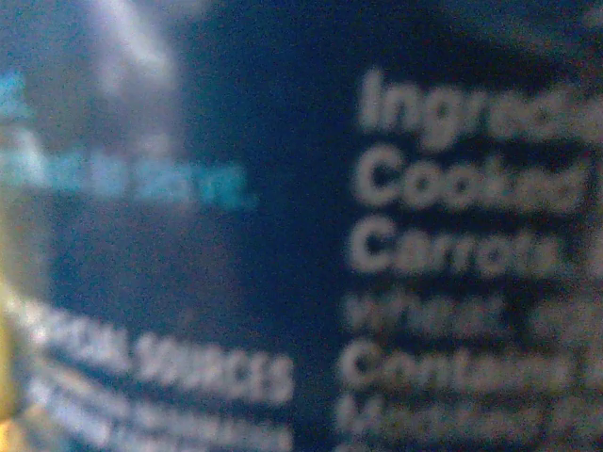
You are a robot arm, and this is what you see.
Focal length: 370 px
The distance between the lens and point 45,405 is 5.3cm.
